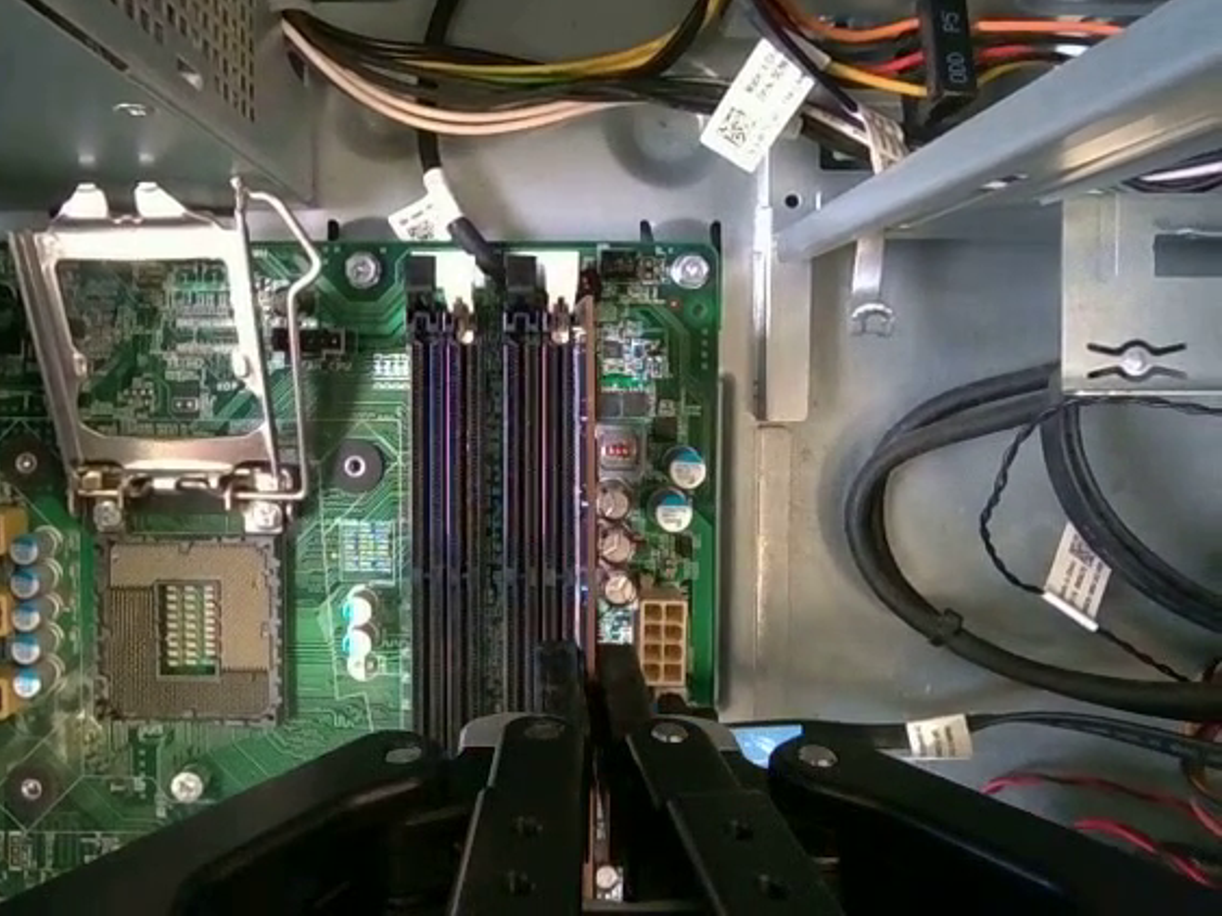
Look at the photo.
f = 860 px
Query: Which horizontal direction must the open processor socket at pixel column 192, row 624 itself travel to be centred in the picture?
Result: right
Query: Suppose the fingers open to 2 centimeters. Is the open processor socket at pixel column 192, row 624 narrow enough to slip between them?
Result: nope
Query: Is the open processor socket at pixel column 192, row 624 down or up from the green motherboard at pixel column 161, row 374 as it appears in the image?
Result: down
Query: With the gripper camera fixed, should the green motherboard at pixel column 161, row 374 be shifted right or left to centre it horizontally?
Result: right
